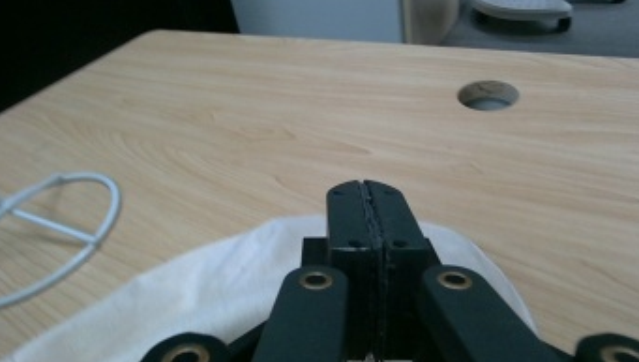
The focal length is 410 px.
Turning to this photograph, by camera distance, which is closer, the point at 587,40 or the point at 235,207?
the point at 235,207

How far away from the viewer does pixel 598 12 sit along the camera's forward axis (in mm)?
1702

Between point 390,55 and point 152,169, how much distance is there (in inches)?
10.57

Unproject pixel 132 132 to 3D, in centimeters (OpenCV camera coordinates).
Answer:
(-19.0, -4.9, 41.7)

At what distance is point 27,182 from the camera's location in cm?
38.3

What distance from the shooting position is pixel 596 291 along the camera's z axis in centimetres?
20.0

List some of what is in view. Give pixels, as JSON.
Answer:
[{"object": "white cloth", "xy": [212, 321]}]

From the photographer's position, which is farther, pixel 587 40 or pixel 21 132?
pixel 587 40

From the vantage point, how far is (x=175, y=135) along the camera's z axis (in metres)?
0.396

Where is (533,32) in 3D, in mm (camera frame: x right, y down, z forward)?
(888, -615, 1677)

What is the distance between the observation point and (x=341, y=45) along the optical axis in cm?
48.5

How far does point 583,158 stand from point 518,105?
76 millimetres

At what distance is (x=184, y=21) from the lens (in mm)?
1284

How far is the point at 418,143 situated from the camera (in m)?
0.316

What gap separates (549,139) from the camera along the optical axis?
0.292m

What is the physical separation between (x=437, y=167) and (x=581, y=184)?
0.091 metres

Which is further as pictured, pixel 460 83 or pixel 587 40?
pixel 587 40

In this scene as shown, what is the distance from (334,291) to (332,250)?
14 millimetres
